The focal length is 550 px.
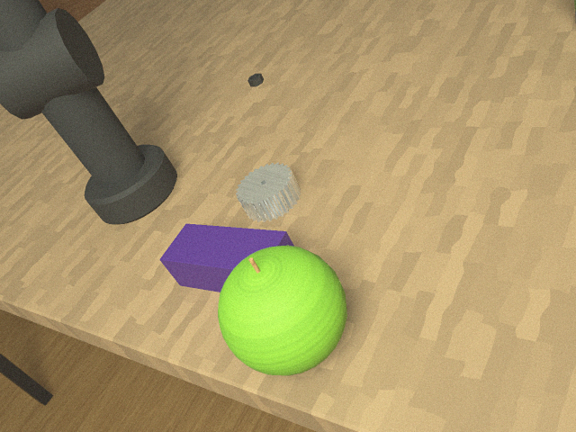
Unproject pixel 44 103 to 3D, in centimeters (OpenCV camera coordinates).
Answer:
(-20.8, -9.7, 46.8)

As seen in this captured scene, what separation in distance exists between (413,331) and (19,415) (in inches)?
69.13

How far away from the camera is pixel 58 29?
44.0 centimetres

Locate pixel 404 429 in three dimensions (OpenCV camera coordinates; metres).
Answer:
(0.061, 0.111, 0.285)

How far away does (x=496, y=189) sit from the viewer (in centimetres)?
38.3

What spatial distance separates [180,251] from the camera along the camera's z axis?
0.417 meters

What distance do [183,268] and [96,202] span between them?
162mm

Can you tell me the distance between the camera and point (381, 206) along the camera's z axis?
0.416 meters

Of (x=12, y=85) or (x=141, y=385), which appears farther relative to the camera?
(x=141, y=385)

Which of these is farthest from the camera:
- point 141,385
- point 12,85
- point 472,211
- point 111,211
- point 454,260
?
point 141,385

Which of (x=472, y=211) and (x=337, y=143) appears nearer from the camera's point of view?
(x=472, y=211)

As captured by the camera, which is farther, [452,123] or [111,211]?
[111,211]

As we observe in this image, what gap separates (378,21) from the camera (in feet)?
2.145

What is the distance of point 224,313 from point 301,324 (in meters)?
0.047

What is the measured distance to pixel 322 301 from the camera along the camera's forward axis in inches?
11.80

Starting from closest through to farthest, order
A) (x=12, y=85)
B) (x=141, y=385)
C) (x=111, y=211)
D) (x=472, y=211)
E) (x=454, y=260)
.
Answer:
1. (x=454, y=260)
2. (x=472, y=211)
3. (x=12, y=85)
4. (x=111, y=211)
5. (x=141, y=385)

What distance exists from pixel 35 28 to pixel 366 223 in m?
0.308

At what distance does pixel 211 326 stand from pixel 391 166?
0.626 feet

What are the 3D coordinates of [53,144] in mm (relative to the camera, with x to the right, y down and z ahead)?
(-330, -101, 771)

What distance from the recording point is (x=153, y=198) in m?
0.530

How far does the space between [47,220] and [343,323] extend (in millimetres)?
425

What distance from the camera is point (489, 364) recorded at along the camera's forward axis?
0.961 feet

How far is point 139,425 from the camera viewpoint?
59.29 inches
